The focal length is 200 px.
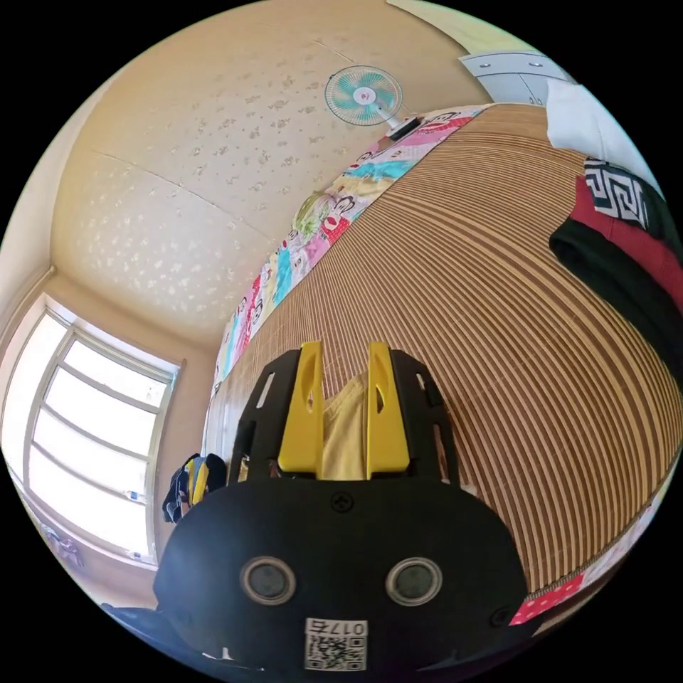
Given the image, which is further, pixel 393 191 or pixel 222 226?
pixel 222 226

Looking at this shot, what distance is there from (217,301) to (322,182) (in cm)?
133.8

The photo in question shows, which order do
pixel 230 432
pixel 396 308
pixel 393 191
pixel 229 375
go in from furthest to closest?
pixel 229 375 → pixel 230 432 → pixel 393 191 → pixel 396 308

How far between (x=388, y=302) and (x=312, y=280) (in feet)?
1.293

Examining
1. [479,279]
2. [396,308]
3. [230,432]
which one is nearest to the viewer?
[479,279]

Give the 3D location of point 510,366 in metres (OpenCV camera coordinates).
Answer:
(0.187, 0.018, 0.173)

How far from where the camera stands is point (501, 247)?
218 mm

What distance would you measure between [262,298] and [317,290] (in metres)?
0.638

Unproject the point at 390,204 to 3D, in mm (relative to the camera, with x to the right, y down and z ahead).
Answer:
(148, -428, 491)

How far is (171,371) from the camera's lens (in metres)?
1.654

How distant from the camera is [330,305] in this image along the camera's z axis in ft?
1.654

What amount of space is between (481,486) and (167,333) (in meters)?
2.551

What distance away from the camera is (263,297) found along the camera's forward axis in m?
1.082

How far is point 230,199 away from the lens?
1.036 m

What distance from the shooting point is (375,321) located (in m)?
0.360

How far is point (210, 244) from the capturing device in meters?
1.234

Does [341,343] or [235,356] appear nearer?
[341,343]

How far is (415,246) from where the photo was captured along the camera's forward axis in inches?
14.05

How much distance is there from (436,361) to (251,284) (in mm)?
1698

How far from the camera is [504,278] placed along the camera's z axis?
0.207 meters

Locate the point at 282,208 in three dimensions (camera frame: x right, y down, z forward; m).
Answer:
(-0.412, -1.000, 1.178)

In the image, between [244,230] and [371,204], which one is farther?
[244,230]

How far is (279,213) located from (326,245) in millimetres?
826
